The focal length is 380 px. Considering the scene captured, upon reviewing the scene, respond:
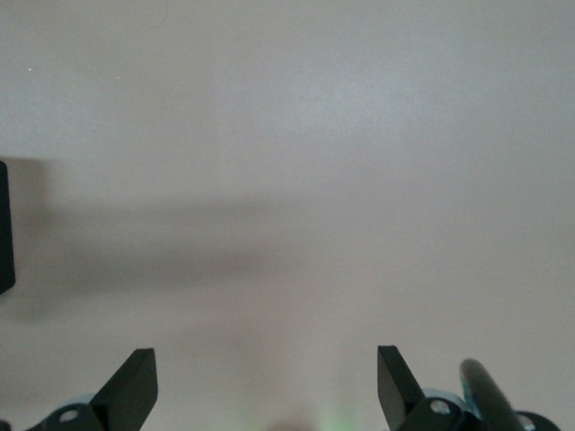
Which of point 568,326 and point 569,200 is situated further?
point 568,326

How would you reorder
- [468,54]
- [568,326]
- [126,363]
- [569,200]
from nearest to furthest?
[126,363] → [468,54] → [569,200] → [568,326]

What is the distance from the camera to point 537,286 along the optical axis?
65.8cm

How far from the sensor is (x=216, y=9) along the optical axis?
0.579 meters

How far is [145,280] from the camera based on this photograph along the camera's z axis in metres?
0.666

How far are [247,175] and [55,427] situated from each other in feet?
1.782

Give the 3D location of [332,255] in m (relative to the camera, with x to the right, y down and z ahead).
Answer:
(0.078, 0.070, 0.653)

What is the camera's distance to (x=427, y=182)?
62.6 cm

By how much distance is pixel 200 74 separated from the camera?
1.961 feet

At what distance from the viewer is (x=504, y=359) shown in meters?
0.686

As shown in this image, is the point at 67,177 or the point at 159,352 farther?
the point at 159,352

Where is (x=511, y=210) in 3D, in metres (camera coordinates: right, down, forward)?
(0.382, -0.009, 0.632)

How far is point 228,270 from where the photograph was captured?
2.168 feet

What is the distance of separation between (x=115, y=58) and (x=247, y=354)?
1.812 feet

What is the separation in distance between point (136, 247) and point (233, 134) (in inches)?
10.20

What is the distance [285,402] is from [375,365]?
18.5 cm

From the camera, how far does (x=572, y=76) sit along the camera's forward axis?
0.590 meters

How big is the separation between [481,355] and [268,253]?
17.23 inches

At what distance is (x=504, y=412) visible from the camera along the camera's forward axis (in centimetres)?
13.2

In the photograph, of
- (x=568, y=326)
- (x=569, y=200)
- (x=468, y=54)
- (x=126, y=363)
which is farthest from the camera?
(x=568, y=326)

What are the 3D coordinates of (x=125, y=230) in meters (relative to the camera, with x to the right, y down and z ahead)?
(-0.279, 0.026, 0.649)

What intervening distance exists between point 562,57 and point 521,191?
218mm

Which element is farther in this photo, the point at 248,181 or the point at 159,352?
the point at 159,352
